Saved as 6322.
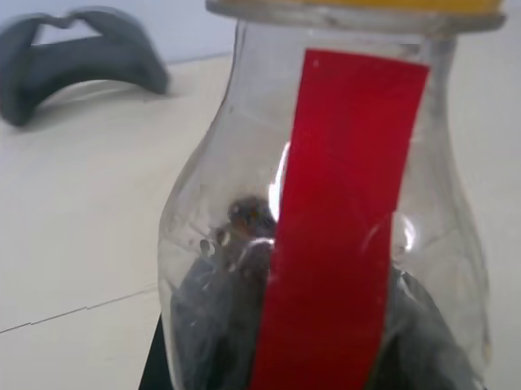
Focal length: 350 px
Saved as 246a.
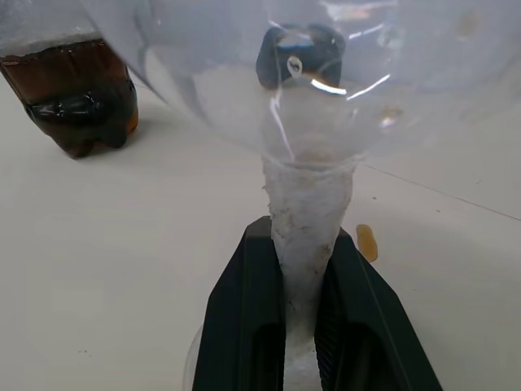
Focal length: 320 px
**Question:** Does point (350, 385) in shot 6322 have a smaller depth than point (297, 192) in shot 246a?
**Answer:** no

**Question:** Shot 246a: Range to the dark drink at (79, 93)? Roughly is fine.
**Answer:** about 8 inches

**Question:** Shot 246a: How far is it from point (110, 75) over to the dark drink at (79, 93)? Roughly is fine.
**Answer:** about 1 inch

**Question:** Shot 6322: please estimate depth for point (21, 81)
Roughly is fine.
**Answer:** about 13 inches

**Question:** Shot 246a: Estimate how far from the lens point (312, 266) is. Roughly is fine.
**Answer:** about 3 inches

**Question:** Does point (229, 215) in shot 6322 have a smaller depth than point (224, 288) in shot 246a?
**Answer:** no

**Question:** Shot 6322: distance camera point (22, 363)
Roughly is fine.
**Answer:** about 6 inches

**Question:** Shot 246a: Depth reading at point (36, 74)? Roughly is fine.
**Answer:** about 7 inches

